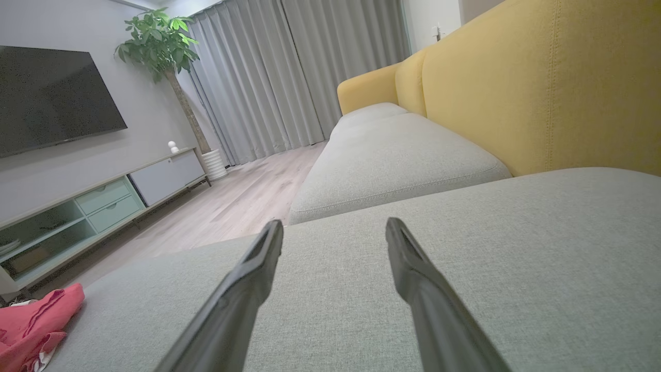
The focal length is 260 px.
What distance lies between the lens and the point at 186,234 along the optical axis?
1756 millimetres

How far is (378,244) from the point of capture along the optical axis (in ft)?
1.069

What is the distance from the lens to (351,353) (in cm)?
20.5

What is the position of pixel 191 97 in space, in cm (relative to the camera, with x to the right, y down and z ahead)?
(-193.4, -152.2, 349.3)

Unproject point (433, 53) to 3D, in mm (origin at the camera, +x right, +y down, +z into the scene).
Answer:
(477, -718, 1174)

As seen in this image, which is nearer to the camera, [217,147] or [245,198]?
[245,198]

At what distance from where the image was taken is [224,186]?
2.805 meters

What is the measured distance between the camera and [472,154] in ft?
2.031

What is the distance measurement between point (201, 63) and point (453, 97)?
12.236 ft

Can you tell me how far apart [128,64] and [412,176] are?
11.382 ft

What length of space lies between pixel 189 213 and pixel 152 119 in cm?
144.5

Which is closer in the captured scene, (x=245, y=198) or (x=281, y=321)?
(x=281, y=321)

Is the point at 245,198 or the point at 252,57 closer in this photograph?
the point at 245,198

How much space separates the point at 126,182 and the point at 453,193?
248.1cm

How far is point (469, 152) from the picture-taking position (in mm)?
632

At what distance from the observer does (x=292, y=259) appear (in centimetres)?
35.1

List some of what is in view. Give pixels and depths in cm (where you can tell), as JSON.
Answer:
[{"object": "potted plant", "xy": [160, 36], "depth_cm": 254.9}, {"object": "garment", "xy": [36, 325]}, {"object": "TV cabinet", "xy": [103, 202], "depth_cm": 185.9}]

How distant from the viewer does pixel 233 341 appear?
6.4 cm
